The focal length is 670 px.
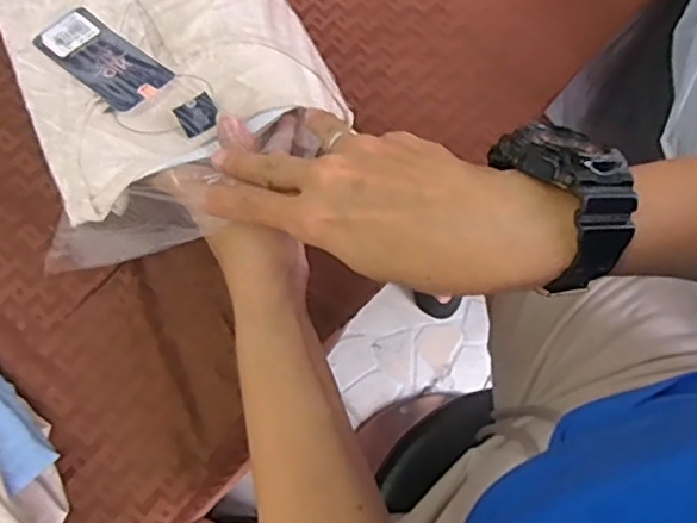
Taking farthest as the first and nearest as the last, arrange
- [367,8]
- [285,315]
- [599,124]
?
[599,124] → [367,8] → [285,315]

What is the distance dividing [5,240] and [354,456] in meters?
0.302

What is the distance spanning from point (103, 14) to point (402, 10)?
23.4cm

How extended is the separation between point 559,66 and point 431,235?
1.034ft

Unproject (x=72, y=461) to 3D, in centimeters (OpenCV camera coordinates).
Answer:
(-18.2, 13.1, 44.4)

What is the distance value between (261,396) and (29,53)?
0.302 m

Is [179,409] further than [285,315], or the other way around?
[179,409]

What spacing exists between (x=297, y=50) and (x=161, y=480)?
30.0 centimetres

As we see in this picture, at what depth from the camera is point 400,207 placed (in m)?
0.296

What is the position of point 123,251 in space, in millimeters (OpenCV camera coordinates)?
(-137, -6, 404)

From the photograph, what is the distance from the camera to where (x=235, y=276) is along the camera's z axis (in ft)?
1.254

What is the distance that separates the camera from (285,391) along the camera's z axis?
0.367 m

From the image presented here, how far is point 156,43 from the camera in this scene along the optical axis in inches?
18.06

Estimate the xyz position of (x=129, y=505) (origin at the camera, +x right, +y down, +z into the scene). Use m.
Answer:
(-0.142, 0.157, 0.438)

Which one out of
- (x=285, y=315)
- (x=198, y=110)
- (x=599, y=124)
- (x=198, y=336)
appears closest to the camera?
(x=285, y=315)

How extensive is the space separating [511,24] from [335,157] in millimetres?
306

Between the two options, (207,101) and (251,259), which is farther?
(207,101)

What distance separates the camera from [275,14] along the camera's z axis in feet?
1.559

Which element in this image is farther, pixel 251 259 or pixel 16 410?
pixel 16 410

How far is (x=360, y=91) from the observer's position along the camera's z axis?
0.516 m

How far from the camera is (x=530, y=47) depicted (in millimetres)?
539

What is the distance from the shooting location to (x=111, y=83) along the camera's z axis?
0.440 meters

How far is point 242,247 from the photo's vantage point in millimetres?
380
